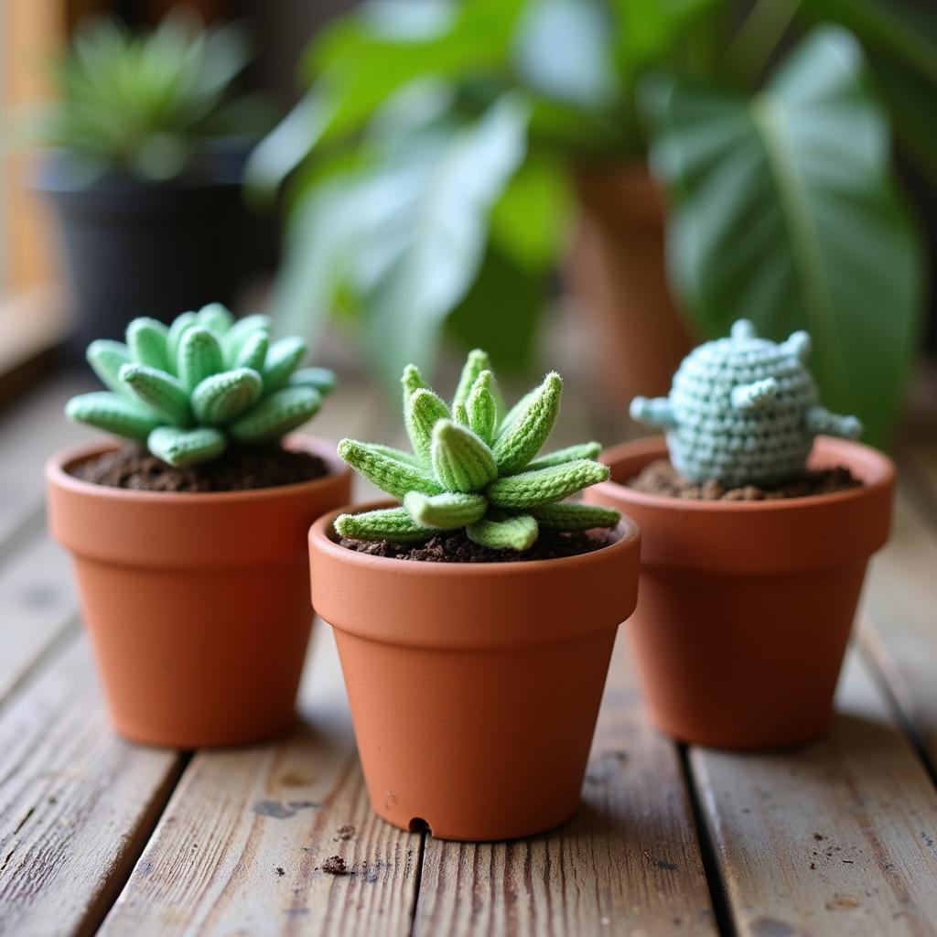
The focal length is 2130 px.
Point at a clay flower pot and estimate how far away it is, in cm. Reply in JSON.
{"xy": [475, 679], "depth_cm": 59.8}
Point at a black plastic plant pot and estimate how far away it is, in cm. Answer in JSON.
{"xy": [151, 242], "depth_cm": 114.2}
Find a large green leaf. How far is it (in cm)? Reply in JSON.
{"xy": [797, 221], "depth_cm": 87.8}
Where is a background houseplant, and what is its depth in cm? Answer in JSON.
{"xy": [149, 169], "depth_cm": 115.6}
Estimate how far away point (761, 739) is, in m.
0.670
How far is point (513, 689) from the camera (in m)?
0.599
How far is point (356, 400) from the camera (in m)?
1.117
